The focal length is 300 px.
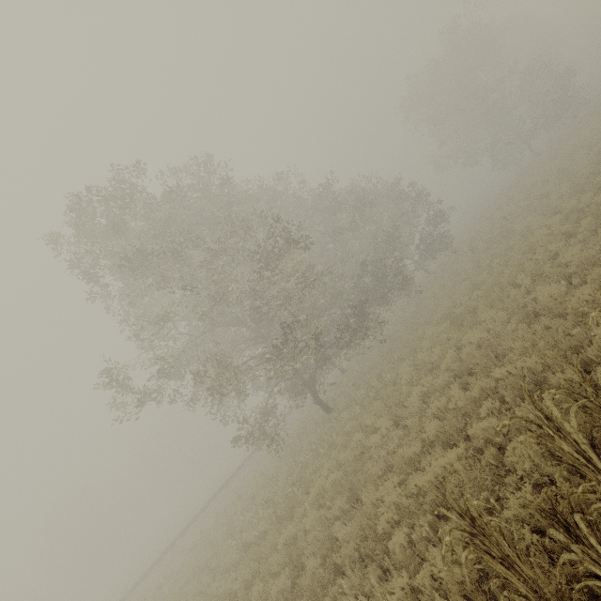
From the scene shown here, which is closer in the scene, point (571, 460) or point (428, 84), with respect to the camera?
point (571, 460)

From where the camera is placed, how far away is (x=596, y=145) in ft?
54.1

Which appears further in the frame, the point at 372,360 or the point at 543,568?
the point at 372,360

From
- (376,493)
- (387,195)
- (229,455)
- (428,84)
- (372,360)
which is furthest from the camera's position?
(229,455)

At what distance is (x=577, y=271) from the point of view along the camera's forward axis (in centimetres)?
803

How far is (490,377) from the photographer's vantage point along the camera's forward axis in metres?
7.88

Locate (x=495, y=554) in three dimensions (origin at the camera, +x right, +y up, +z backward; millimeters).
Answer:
(2175, -2835, -3354)

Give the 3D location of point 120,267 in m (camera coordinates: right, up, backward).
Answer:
(-7.36, 1.37, -12.30)

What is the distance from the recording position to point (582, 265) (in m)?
8.16

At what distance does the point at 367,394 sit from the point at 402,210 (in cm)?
1815

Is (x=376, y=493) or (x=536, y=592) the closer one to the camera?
(x=536, y=592)

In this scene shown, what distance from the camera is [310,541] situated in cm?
815

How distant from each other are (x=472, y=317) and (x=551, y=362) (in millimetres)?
5514

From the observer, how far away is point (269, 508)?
1320 cm

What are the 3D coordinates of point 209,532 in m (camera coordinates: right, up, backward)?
(-5.32, -13.64, -17.64)

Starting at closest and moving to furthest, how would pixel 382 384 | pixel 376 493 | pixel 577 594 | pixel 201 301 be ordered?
pixel 577 594
pixel 376 493
pixel 382 384
pixel 201 301

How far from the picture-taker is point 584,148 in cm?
1836
